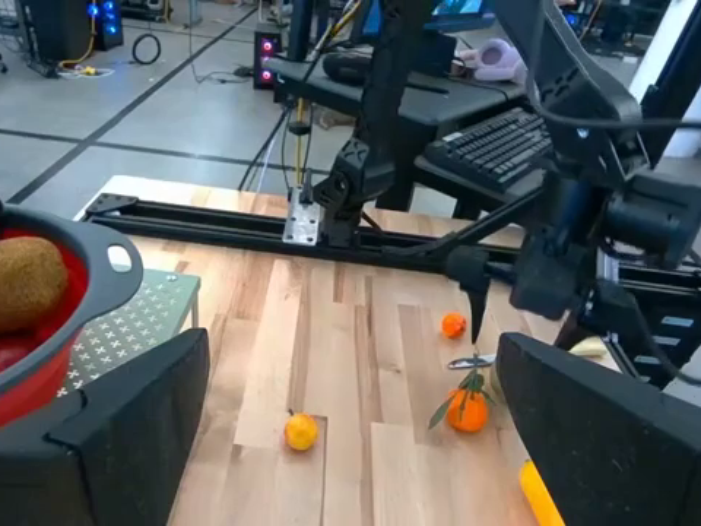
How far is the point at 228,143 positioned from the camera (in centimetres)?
312.3

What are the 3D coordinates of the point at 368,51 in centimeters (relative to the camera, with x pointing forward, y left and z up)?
(98.6, -3.6, 43.7)

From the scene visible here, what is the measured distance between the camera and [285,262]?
68.3 centimetres

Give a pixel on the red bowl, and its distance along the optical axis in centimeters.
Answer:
(111, 294), 25.8 centimeters

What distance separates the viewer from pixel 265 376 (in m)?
0.505

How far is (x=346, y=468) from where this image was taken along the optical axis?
43.4 cm

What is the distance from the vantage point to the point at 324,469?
42.9 cm

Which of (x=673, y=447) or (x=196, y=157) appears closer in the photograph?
(x=673, y=447)

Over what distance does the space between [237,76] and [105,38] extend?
133.2 cm

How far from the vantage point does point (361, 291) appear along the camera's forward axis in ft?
2.151

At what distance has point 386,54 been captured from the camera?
0.552m

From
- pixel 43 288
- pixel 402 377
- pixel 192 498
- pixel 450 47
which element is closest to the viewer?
pixel 43 288

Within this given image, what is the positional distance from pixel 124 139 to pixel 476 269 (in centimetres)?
302.1

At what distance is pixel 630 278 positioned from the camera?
30.29 inches

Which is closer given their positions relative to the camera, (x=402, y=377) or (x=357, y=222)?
(x=402, y=377)

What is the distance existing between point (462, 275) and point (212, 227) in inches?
15.25

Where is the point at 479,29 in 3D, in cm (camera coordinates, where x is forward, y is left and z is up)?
(126.4, -33.5, 60.9)
